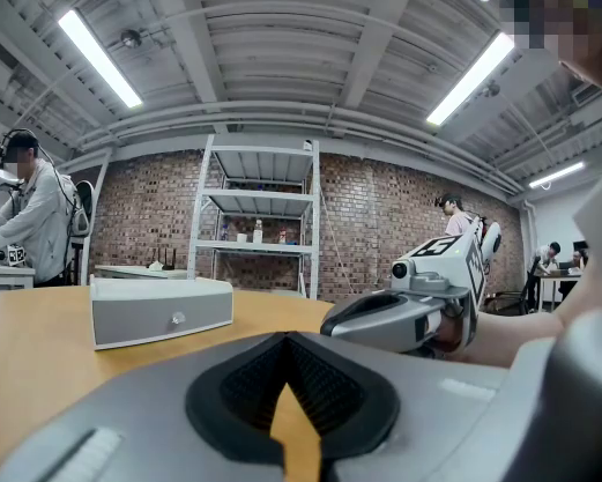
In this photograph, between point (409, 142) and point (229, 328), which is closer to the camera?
point (229, 328)

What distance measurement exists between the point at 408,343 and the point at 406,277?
96 millimetres

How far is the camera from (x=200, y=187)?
1188 mm

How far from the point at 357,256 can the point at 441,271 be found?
6.564 feet

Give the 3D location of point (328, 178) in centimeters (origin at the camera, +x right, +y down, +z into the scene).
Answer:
(36.1, -79.4, 216.9)

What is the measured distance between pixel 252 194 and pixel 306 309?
1048 mm

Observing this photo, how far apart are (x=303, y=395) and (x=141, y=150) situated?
10.360 feet

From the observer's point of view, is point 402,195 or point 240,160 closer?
point 240,160

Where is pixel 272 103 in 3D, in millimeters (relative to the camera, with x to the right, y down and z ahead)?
(-266, -1449, 1551)

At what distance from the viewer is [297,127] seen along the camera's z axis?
6.969 feet

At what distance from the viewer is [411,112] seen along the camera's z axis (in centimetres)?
175.4

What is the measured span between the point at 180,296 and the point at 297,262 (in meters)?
1.70

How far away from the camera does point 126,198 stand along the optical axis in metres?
1.65

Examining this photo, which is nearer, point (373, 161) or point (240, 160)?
point (240, 160)

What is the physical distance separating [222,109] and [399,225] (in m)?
2.65

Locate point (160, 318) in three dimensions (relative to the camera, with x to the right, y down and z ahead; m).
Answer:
(-0.197, 0.110, 0.187)

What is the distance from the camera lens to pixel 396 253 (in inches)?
85.24

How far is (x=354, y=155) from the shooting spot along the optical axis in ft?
7.43

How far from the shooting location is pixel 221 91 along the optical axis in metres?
1.46

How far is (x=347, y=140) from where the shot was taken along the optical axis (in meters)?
2.28

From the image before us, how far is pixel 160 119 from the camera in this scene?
1.59 metres
